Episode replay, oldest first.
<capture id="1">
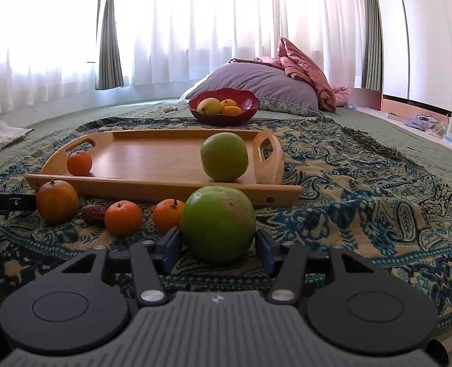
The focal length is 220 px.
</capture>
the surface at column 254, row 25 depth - 56 in
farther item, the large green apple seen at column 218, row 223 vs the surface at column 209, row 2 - the surface at column 209, row 2
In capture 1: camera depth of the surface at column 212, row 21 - 57 in
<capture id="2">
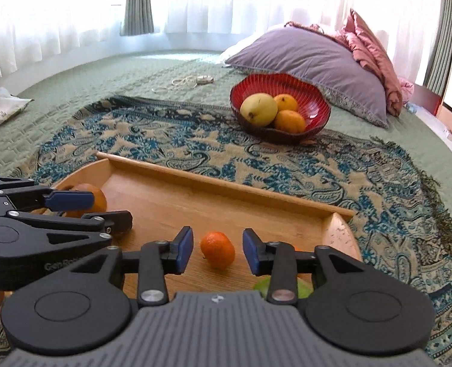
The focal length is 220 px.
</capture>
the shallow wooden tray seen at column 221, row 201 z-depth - 11 in
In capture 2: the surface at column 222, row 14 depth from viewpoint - 48 in
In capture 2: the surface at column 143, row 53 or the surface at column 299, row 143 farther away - the surface at column 143, row 53
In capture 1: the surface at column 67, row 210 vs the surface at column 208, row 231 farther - the surface at column 67, row 210
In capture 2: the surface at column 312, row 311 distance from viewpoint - 2 in
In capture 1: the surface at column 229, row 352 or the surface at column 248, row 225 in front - the surface at column 229, row 352
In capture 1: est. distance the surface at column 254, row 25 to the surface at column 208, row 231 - 71 in
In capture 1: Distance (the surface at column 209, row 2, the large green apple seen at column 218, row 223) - 76 in
